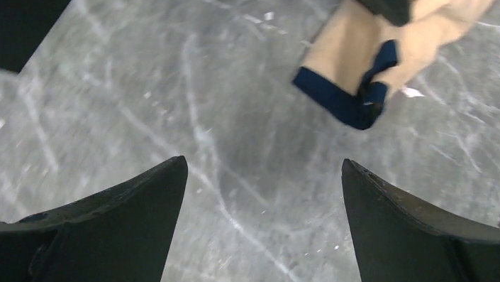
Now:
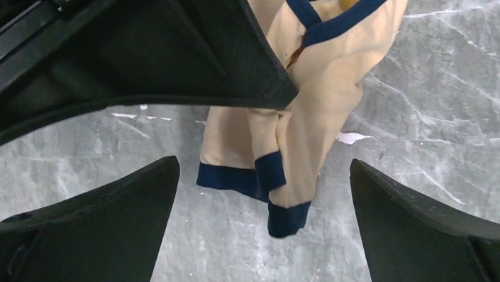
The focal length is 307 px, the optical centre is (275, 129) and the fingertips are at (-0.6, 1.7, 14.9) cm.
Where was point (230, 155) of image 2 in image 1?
[328, 68]
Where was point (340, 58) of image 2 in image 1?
[440, 16]
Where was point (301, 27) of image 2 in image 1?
out of view
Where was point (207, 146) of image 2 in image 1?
[311, 56]
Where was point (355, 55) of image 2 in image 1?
[447, 21]
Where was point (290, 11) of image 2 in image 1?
out of view
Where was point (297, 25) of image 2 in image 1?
out of view
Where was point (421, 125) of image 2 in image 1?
[465, 102]
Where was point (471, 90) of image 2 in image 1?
out of view
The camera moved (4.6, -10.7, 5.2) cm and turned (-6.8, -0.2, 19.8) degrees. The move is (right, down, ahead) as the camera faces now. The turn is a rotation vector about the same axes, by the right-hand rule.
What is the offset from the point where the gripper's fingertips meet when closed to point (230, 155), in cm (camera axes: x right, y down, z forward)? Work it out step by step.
In image 1: (328, 68)
Lens distortion: small
Corrected for the turn = (328, 68) rotated by (6.8, 0.2, -19.8) degrees = (300, 14)
Disparity in y = 14 - 155 = -141 px
Pixels from centre = 14 - 129 = -115 px
Depth = (focal length * move down - pixels from centre * move ahead) / disparity = (307 * (-10.7) - (-115) * 5.2) / (-141) = (-3284.9 - (-598)) / (-141) = -2686.9 / (-141) = 19.1 cm
Right of the camera = (x - centre x) * depth / focal length = (230 - 275) * 19.1 / 307 = -2.8 cm
Down from the camera = (y - centre y) * depth / focal length = (155 - 129) * 19.1 / 307 = 1.6 cm
Offset = (right, down, depth) - fingertips = (-2.8, 1.6, 19.1) - (-0.6, 1.7, 14.9) = (-2.2, -0.1, 4.2) cm
Would the fingertips close on that exact spot? no
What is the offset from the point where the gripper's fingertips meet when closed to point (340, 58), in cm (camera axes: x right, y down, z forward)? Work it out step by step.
In image 1: (440, 16)
Lens distortion: small
Corrected for the turn = (440, 16) rotated by (6.8, 0.2, -19.8) degrees = (394, -81)
Disparity in y = -81 - 58 = -139 px
Pixels from centre = -81 - 129 = -210 px
Depth = (focal length * move down - pixels from centre * move ahead) / disparity = (307 * (-10.7) - (-210) * 5.2) / (-139) = (-3284.9 - (-1092)) / (-139) = -2192.9 / (-139) = 15.8 cm
Right of the camera = (x - centre x) * depth / focal length = (340 - 275) * 15.8 / 307 = 3.3 cm
Down from the camera = (y - centre y) * depth / focal length = (58 - 129) * 15.8 / 307 = -3.7 cm
Offset = (right, down, depth) - fingertips = (3.3, -3.7, 15.8) - (-0.6, 1.7, 14.9) = (3.9, -5.4, 0.9) cm
Would the fingertips close on that exact spot? no
